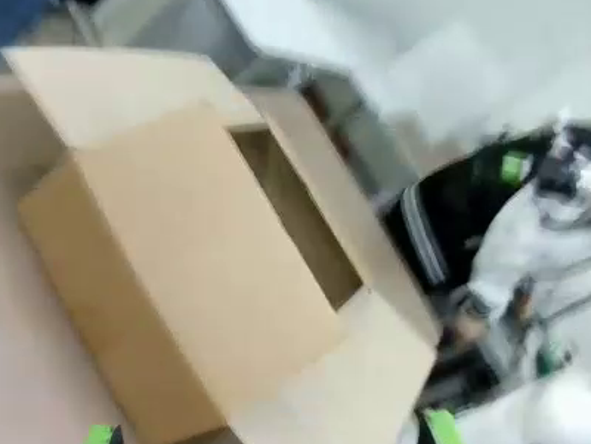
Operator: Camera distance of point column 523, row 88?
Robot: 2.889 meters.
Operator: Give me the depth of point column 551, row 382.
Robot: 0.834 meters.
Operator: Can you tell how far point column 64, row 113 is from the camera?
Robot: 0.423 meters.
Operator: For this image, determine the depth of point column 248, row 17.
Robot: 1.143 meters.
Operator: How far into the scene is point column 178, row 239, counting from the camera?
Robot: 0.407 meters.
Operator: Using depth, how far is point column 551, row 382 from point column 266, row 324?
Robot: 0.661 meters.
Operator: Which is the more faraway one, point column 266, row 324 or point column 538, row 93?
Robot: Point column 538, row 93.
